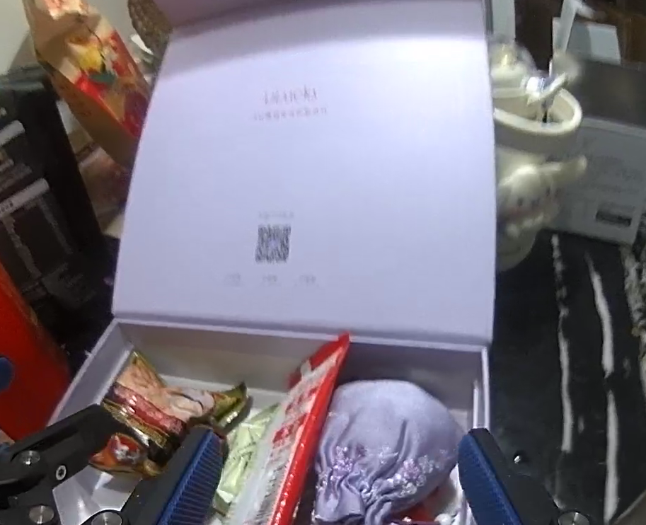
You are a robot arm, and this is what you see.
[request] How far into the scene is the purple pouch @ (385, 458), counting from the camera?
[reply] 14.6 cm
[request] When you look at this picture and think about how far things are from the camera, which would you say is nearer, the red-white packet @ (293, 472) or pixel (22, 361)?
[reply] the red-white packet @ (293, 472)
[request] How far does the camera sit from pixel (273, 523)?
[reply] 13.0 cm
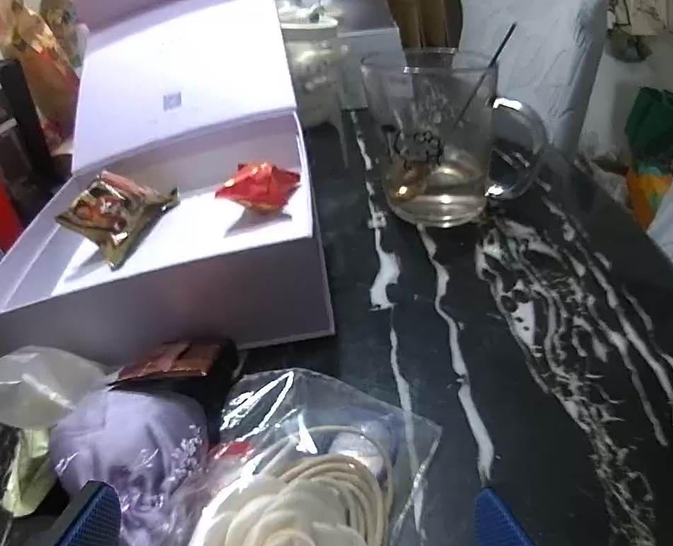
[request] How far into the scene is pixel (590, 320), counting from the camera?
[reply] 20.7 cm
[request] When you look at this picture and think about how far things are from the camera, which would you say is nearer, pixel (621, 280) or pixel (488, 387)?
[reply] pixel (488, 387)
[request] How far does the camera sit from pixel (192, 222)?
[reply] 33.8 cm
